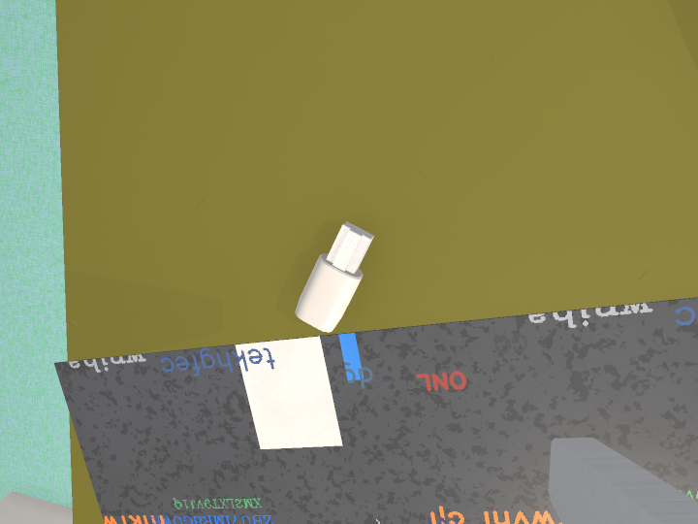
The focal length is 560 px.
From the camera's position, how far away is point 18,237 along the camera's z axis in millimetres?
1341

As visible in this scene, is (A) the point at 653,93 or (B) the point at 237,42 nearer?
(A) the point at 653,93

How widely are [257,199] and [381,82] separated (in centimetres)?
6.5

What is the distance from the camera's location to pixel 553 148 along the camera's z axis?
18.8cm

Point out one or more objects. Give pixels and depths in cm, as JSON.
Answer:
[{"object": "plug", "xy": [333, 279], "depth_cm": 20.3}]

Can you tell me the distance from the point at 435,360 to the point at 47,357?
1451mm

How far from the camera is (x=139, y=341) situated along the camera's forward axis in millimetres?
245

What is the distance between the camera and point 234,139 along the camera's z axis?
0.213 metres

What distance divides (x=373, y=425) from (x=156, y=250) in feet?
0.380

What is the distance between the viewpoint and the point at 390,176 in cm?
20.3

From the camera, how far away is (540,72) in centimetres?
18.3

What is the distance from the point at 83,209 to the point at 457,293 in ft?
0.523

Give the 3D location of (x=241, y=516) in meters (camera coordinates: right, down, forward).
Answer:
(-0.049, 0.117, 0.255)

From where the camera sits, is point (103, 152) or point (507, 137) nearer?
point (507, 137)

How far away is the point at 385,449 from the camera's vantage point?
22.9 centimetres

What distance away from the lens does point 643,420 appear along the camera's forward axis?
202 millimetres

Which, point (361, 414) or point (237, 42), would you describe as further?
point (361, 414)

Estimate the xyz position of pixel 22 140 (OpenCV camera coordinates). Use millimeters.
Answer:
(-748, -279, 1273)
